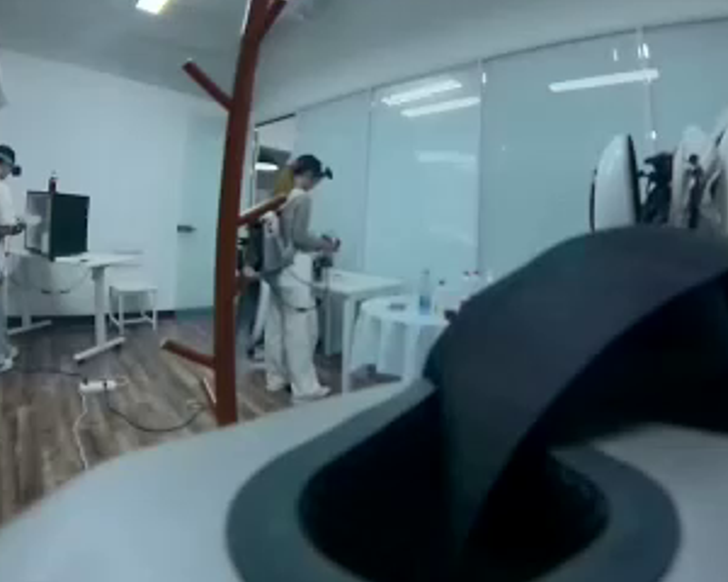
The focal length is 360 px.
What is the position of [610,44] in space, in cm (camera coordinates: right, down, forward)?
(154.9, -153.8, 164.9)

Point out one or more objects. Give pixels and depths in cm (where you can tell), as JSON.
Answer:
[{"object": "cloth", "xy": [624, 328]}, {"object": "pegs", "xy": [209, 86], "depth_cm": 49.7}]

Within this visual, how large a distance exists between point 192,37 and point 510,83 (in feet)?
12.703

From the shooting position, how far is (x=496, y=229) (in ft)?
7.837

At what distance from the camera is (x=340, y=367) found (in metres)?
3.238

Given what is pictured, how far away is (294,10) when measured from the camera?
3.270 meters

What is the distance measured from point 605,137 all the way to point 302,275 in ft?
7.010

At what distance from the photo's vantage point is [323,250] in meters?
2.474

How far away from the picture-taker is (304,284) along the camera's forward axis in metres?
2.413

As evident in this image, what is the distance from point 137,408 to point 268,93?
3.835m

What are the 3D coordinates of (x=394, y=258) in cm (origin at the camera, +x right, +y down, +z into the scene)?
(24.6, -26.7, 302.3)

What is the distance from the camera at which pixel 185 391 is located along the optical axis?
261.3cm

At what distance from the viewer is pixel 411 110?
2.783 metres

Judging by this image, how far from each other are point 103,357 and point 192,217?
1964 millimetres

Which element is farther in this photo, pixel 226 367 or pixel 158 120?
pixel 158 120

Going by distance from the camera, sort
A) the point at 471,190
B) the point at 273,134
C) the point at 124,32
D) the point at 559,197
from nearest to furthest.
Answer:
the point at 559,197 → the point at 471,190 → the point at 124,32 → the point at 273,134

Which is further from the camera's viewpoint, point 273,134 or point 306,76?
point 273,134

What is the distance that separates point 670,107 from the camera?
1.478 metres
